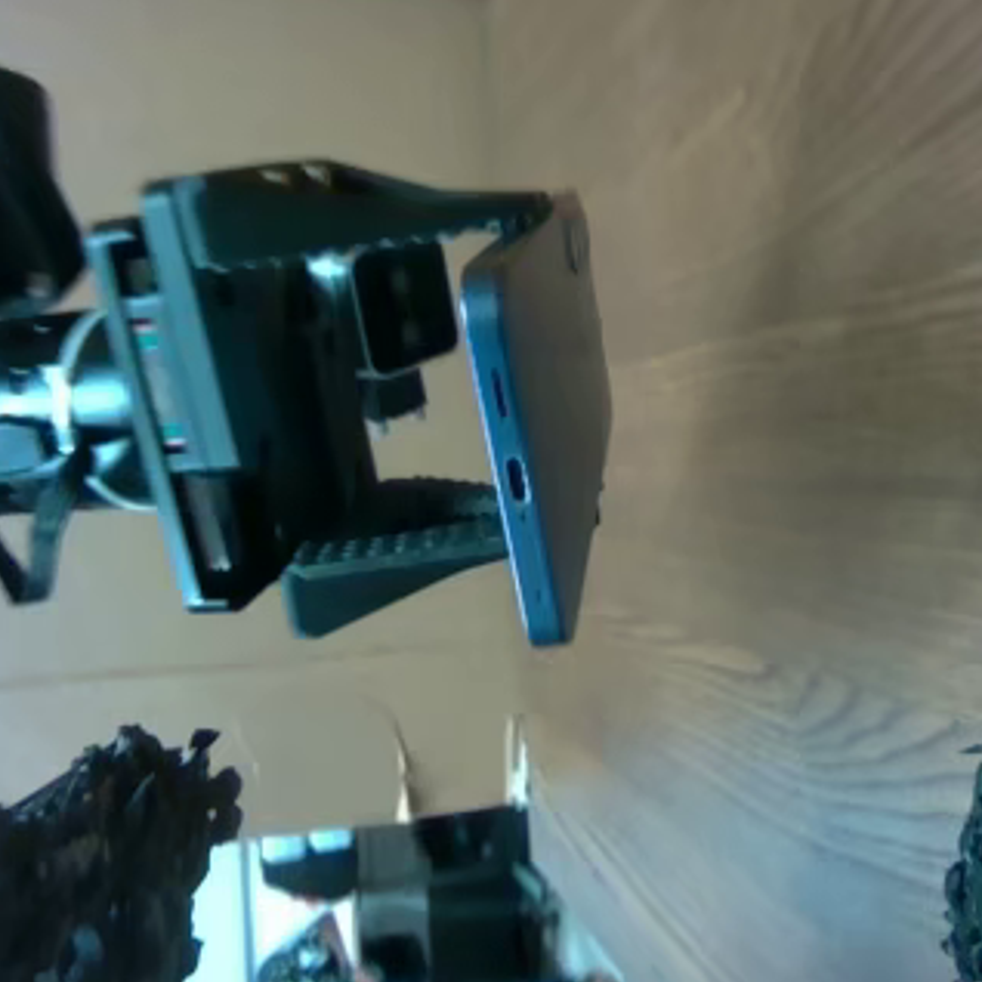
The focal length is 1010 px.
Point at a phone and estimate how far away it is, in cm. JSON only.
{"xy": [517, 362], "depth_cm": 17.3}
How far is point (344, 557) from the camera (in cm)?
24.8
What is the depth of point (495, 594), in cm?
94.1
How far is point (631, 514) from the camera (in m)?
0.666
